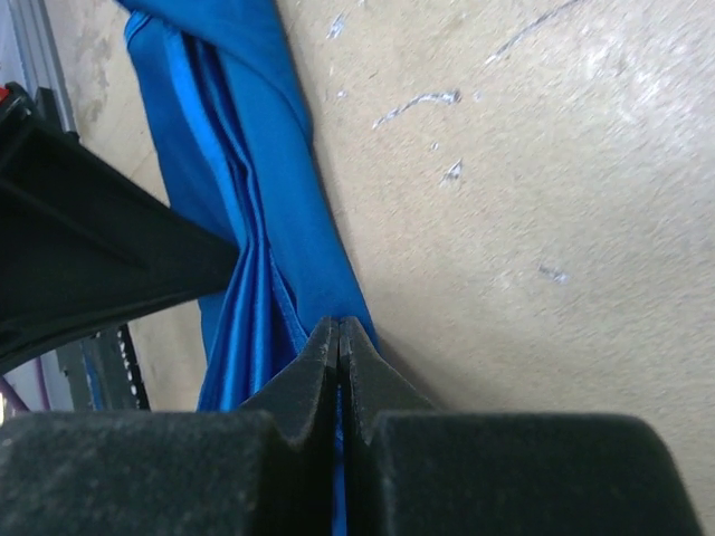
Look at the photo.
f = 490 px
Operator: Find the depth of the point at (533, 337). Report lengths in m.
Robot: 0.115m
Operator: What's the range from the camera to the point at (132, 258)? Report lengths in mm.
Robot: 155mm
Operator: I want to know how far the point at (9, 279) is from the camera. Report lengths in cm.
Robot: 13.4cm
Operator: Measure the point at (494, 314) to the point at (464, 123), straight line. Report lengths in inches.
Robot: 2.0in
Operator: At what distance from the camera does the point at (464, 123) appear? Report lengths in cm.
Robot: 12.8cm
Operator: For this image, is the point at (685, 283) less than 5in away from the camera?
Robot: yes
